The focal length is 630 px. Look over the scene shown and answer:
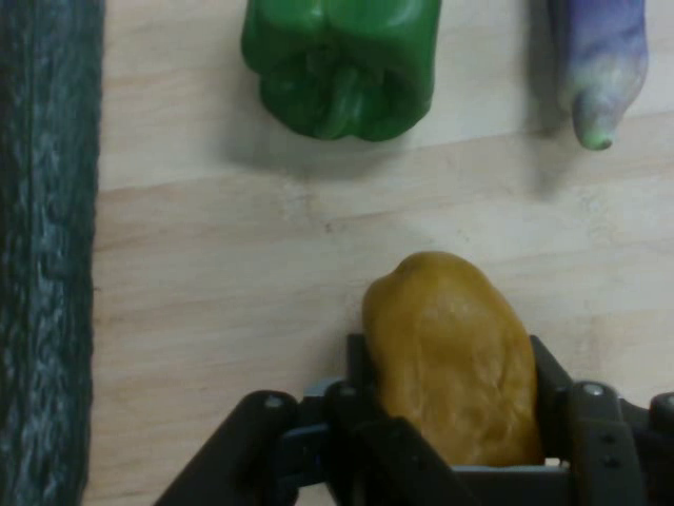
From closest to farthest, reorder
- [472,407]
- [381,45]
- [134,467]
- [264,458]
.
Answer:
[264,458] < [472,407] < [381,45] < [134,467]

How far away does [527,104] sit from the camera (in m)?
0.242

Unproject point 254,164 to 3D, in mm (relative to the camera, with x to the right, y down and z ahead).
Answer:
(-32, -33, 241)

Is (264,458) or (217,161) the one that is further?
(217,161)

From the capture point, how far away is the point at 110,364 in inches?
8.94

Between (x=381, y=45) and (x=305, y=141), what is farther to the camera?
(x=305, y=141)

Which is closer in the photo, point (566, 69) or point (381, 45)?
point (381, 45)

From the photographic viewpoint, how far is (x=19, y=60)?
0.739 feet

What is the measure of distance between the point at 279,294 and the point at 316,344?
0.073 feet

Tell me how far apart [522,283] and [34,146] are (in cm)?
17.5

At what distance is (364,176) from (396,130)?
2.0cm

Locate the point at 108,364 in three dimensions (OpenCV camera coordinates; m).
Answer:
(-0.081, 0.040, 0.227)

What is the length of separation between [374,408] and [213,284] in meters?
0.118

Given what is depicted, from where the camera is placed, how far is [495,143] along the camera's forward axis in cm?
23.9

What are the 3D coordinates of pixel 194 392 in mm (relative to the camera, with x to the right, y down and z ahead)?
(-50, 49, 224)

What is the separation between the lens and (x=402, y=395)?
0.149m

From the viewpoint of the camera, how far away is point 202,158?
243mm

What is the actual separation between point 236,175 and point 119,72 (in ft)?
0.212

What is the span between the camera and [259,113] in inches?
9.69

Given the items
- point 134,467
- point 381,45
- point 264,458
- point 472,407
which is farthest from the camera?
point 134,467

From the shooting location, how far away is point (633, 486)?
0.312 ft

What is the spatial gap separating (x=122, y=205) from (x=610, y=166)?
0.181 metres

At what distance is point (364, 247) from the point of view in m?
0.232
